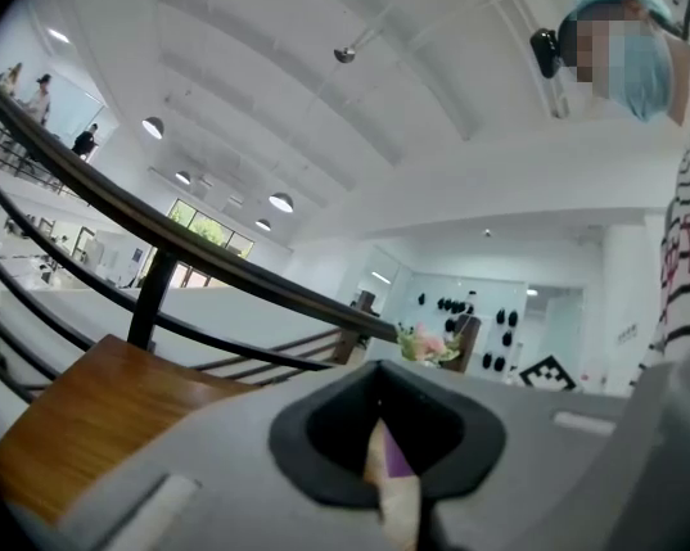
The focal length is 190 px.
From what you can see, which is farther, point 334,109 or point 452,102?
point 334,109

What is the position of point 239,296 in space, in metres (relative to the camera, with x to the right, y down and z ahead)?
(-1.087, 0.215, 1.916)

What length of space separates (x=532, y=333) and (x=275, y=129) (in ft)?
24.183

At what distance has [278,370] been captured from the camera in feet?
6.646

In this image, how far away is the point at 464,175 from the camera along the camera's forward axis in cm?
204.8

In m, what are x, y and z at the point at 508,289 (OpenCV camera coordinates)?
(3.432, 0.337, 3.271)

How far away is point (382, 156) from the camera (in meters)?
3.575

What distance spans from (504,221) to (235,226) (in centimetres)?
675.0

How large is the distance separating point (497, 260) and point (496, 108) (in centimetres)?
300.4

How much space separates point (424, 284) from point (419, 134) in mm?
3590

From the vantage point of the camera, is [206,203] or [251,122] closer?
[251,122]

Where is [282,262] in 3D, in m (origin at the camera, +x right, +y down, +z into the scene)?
(-2.098, -0.417, 6.395)

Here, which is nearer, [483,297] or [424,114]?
[424,114]

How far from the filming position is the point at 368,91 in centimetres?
252.0

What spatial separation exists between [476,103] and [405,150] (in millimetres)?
1676

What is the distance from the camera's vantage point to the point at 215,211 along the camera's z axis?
17.778 feet

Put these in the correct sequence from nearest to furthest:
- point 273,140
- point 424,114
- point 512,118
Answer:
point 512,118 < point 424,114 < point 273,140

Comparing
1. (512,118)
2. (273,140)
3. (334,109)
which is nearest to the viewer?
(512,118)

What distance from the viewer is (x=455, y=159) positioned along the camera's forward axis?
233.3 cm

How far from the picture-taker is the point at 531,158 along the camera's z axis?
133.6cm

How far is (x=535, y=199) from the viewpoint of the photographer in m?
1.181

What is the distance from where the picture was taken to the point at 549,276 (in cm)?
255.2

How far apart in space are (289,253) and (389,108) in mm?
5178
